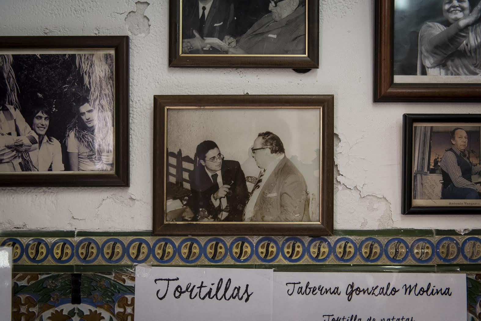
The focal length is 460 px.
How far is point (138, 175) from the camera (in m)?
0.718
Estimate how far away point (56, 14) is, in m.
0.718
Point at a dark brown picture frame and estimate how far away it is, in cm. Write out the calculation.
Location: (243, 226)
Edge pixels: (154, 166), (332, 165)
Apparent span = sqrt((332 - 154)^2 + (166 - 165)^2) = 178 px
Physical span ≈ 27.5 cm
Distance from the camera = focal length * physical span / apparent span = 460 * 27.5 / 178 = 71.1 cm
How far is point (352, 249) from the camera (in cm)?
71.8
